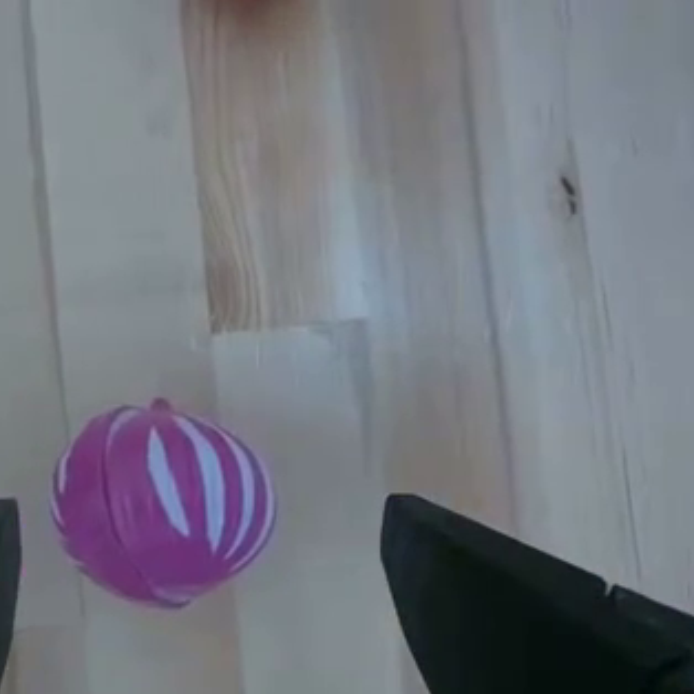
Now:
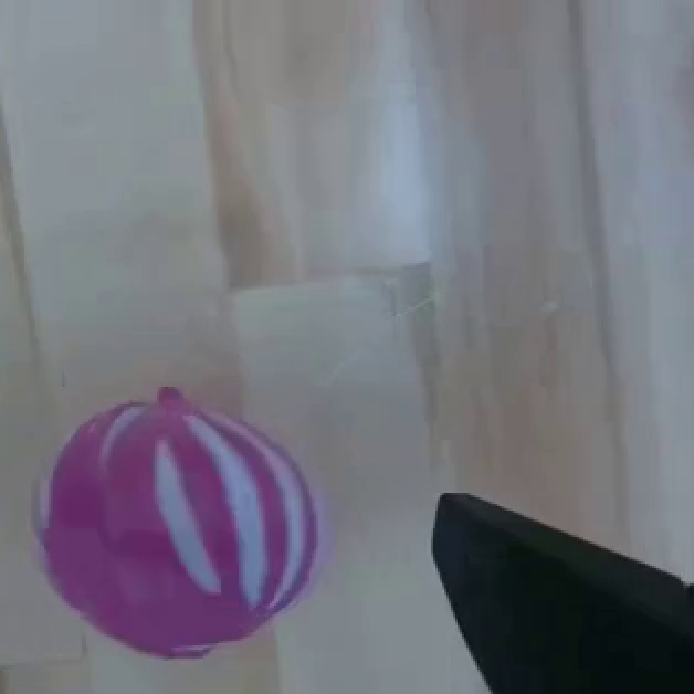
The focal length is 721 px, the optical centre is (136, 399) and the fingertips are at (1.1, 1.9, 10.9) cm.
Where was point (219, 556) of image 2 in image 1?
[192, 516]
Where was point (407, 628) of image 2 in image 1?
[344, 613]
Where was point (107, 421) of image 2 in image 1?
[112, 416]
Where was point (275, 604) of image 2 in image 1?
[234, 552]
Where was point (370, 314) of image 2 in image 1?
[320, 357]
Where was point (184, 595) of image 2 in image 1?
[166, 543]
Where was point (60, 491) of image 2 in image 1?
[74, 467]
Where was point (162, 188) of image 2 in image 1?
[163, 253]
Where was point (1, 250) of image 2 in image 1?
[37, 296]
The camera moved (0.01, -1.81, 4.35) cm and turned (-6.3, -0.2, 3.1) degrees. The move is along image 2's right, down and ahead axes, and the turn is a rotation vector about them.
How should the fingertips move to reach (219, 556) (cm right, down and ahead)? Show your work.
Match in image 1: (192, 516)
Lens distortion: small
Without the rotation = (192, 516) rotated by (6.3, 0.2, -3.1) degrees = (198, 433)
Parallax in y = 433 - 556 = -123 px
Pixels from centre = 433 - 399 = 34 px
Depth = (focal length * move down - pixels from centre * move ahead) / parallax = (721 * (-1.81) - 34 * 4.35) / (-123) = (-1305.01 - 147.9) / (-123) = -1452.91 / (-123) = 11.8 cm
Right of the camera = (x - centre x) * depth / focal length = (219 - 136) * 11.8 / 721 = 1.4 cm
Down from the camera = (y - centre y) * depth / focal length = (556 - 399) * 11.8 / 721 = 2.6 cm
Offset = (right, down, depth) - fingertips = (1.4, 2.6, 11.8) - (1.1, 1.9, 10.9) = (0.3, 0.7, 0.9) cm
Would closing now pinch that exact spot? maybe
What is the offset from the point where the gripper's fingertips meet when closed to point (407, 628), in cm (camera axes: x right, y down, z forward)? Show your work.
Match in image 1: (344, 613)
Lens distortion: small
Without the rotation = (344, 613) rotated by (6.3, 0.2, -3.1) degrees = (350, 518)
Parallax in y = 518 - 628 = -110 px
Pixels from centre = 518 - 399 = 119 px
Depth = (focal length * move down - pixels from centre * move ahead) / parallax = (721 * (-1.81) - 119 * 4.35) / (-110) = (-1305.01 - 517.65) / (-110) = -1822.66 / (-110) = 16.6 cm
Right of the camera = (x - centre x) * depth / focal length = (407 - 136) * 16.6 / 721 = 6.2 cm
Down from the camera = (y - centre y) * depth / focal length = (628 - 399) * 16.6 / 721 = 5.3 cm
Offset = (right, down, depth) - fingertips = (6.2, 5.3, 16.6) - (1.1, 1.9, 10.9) = (5.1, 3.4, 5.7) cm
Would closing now pinch that exact spot? no
